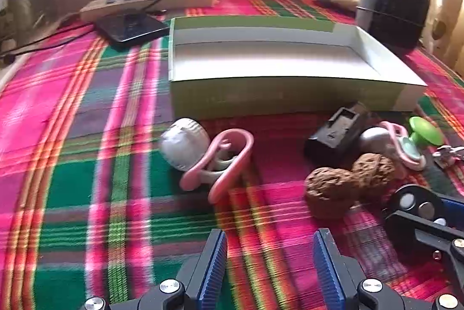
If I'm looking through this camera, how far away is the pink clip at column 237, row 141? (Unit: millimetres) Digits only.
158

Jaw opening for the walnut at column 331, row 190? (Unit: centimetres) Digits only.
2.9

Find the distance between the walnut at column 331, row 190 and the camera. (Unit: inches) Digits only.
5.2

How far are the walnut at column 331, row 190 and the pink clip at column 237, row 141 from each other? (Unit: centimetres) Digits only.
6.5

